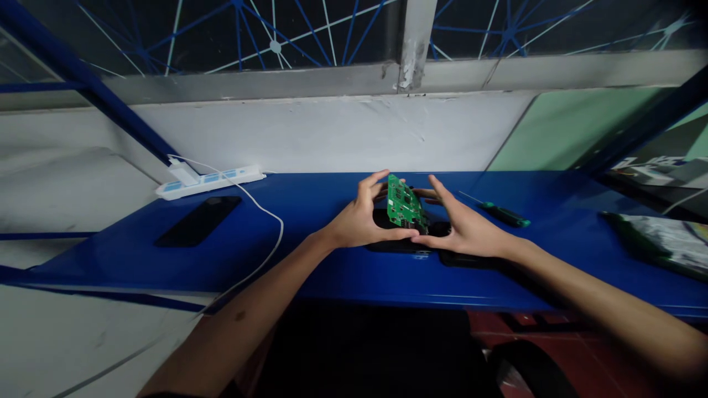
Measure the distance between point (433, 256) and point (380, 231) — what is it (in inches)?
4.90

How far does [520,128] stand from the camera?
1.316 ft

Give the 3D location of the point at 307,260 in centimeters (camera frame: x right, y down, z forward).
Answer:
(-6.8, 10.6, 21.7)

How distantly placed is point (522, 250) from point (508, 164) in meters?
0.407

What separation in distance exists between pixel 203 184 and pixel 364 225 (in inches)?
18.96

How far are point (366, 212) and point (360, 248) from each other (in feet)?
0.328

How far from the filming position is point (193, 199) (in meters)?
0.443

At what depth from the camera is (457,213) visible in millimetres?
229

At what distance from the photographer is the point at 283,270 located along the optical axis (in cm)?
20.8

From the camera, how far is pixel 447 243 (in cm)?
22.5

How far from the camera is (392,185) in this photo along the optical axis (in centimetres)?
23.9

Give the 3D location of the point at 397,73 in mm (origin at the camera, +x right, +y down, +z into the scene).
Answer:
(79, -356, 378)

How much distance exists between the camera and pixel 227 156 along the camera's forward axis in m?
0.504

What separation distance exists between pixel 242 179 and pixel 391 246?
0.450 m

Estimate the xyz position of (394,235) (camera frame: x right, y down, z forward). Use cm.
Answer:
(4.1, 6.3, 21.6)

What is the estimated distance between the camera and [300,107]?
0.381 m

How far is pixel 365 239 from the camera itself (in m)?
0.217
